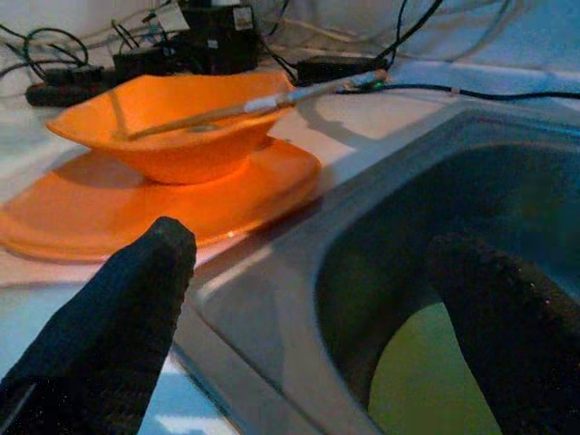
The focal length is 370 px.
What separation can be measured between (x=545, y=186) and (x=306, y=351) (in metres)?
0.325

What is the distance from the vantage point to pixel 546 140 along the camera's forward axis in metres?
0.356

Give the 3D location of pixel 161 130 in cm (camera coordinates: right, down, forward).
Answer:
(-11.9, -7.6, 33.4)

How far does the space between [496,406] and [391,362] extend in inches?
10.73

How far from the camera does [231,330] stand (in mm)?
181

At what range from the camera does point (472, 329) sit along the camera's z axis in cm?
8.2

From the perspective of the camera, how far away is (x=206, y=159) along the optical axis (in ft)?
0.871

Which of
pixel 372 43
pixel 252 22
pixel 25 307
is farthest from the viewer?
pixel 252 22

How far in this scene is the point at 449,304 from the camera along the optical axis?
0.092m

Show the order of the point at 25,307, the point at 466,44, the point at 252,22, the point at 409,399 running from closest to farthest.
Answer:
1. the point at 25,307
2. the point at 409,399
3. the point at 466,44
4. the point at 252,22

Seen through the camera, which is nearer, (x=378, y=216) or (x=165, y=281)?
(x=165, y=281)

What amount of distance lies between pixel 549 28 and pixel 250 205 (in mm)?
389

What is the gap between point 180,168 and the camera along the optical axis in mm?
270

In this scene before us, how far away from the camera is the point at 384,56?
1.749 feet

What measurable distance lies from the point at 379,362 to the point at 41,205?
1.017 ft

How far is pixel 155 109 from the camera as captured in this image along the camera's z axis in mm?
363

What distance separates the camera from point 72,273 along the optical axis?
0.742 feet

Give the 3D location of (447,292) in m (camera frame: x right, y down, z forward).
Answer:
(0.040, 0.020, 0.092)

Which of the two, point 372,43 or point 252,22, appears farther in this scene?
point 252,22

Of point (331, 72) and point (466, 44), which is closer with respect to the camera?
point (466, 44)

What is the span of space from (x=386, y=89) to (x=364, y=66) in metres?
0.045

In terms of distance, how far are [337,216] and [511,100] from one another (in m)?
0.328

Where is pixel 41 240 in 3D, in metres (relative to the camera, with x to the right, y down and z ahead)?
(-0.162, 0.018, 0.234)
